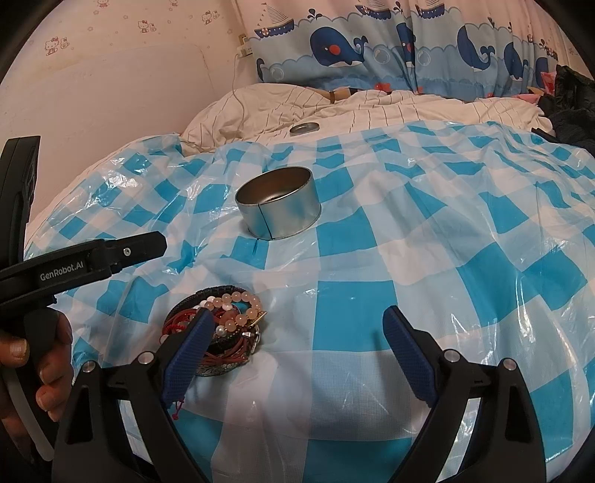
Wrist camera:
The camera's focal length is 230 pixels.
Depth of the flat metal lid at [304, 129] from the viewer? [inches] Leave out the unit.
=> 27.2
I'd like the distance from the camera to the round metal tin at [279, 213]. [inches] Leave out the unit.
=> 9.7
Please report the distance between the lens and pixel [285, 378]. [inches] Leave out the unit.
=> 4.9
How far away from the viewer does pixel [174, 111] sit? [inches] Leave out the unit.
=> 33.7
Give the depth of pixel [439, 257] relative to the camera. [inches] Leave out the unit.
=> 6.4
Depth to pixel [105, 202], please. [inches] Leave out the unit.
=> 13.7
